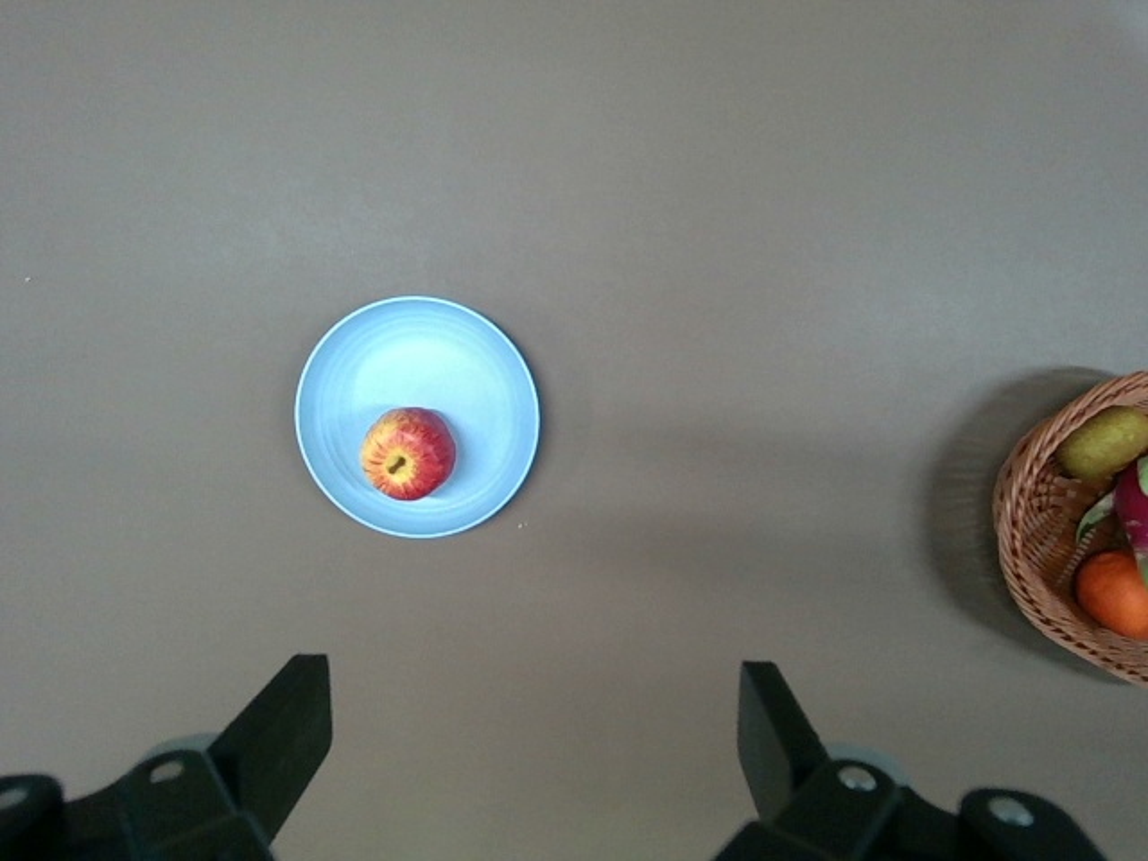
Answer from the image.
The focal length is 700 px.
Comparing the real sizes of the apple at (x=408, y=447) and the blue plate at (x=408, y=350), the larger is the blue plate.
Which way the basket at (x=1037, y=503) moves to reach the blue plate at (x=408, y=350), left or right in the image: left.
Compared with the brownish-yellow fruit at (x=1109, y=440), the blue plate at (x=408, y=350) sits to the left in the photo.
